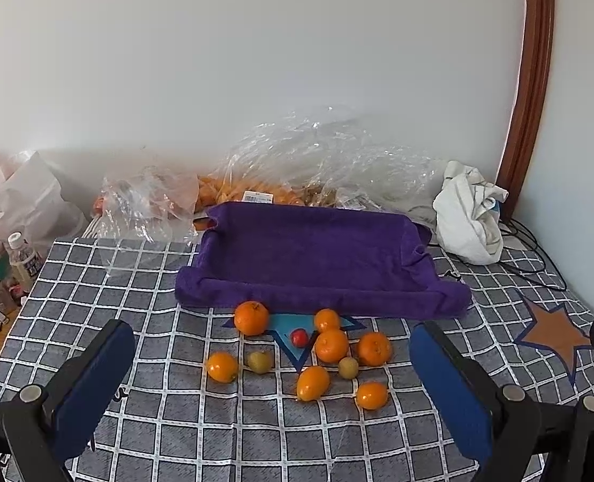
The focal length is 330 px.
Question: Depth reading at the spot at pixel 516,304?
(1) 44.7 cm
(2) 14.8 cm
(3) 25.7 cm
Answer: 1

Question: Does the spot at pixel 9,342 lie farther from the camera than the purple towel tray at pixel 310,256?
(1) Yes
(2) No
Answer: 2

Question: Checking: how far is the spot at pixel 0,341 from my camera right now?
(1) 45.1 cm
(2) 10.2 cm
(3) 21.4 cm
Answer: 1

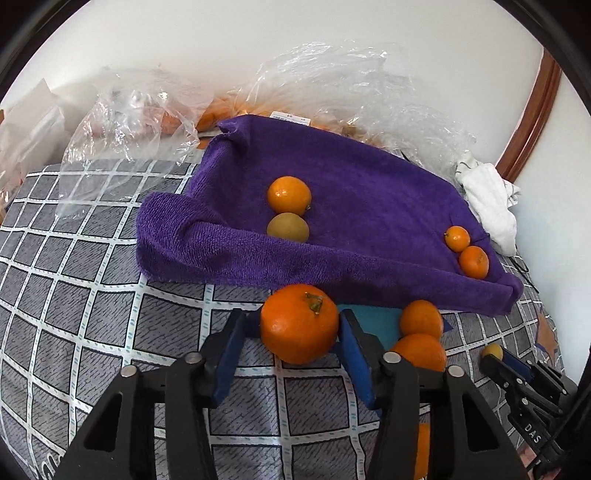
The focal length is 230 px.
Question: Depth reading at the purple towel-lined tray at pixel 369,192?
(1) 24.6 cm
(2) 16.6 cm
Answer: 1

Question: Does the greenish-yellow fruit at pixel 288,228 lie farther from the camera than the large orange at pixel 299,323?
(1) Yes
(2) No
Answer: 1

Question: Checking: how far is the spot at pixel 199,161 from my camera right now?
(1) 35.1 cm
(2) 21.1 cm
(3) 58.3 cm
Answer: 2

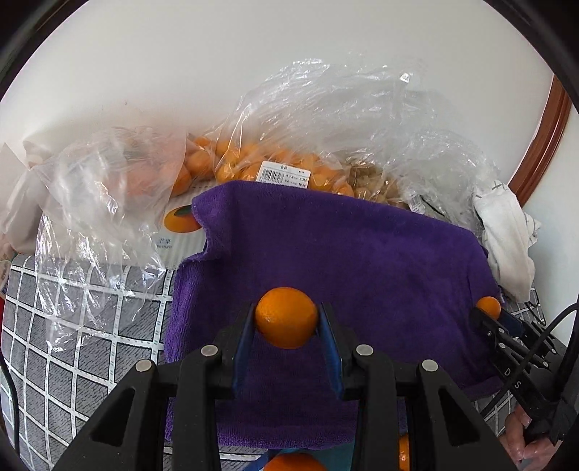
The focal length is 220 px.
Question: Depth reading at the orange at pixel 287,317?
(1) 46.3 cm
(2) 10.5 cm
(3) 22.1 cm
(4) 97.1 cm
Answer: 2

Question: Does the towel at pixel 344,261 lie farther from the camera than the spot at pixel 119,340?
(1) Yes
(2) No
Answer: 1

Question: Checking: how far is the spot at pixel 273,350 from my camera right now?
(1) 14.9 cm
(2) 9.3 cm
(3) 38.2 cm
(4) 23.8 cm
Answer: 1

